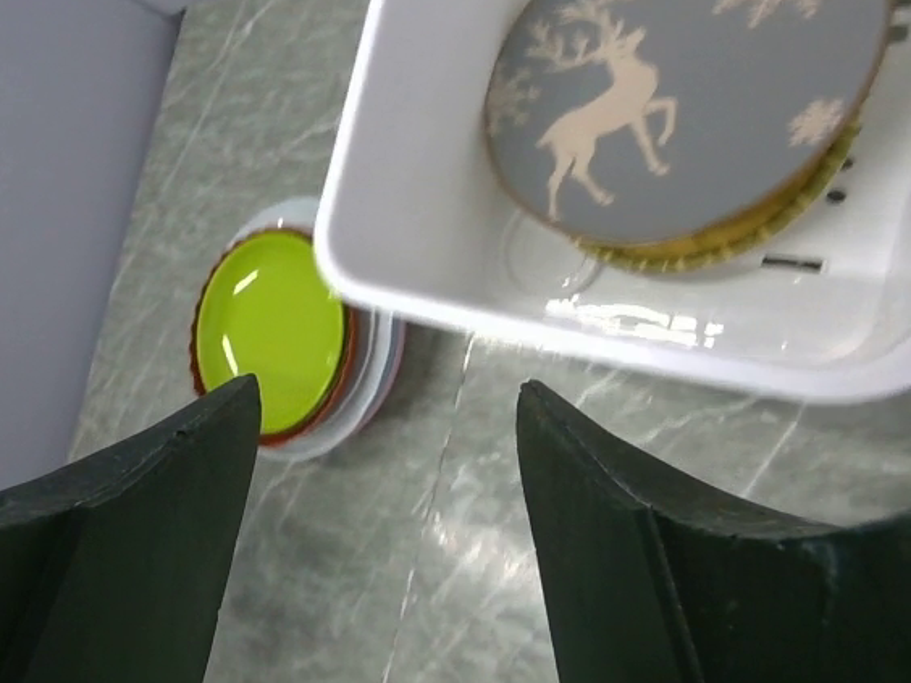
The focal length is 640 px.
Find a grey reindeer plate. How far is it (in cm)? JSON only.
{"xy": [682, 71], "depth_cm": 35.2}
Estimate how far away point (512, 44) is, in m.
0.418
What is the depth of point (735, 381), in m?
0.217
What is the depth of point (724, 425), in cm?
36.7
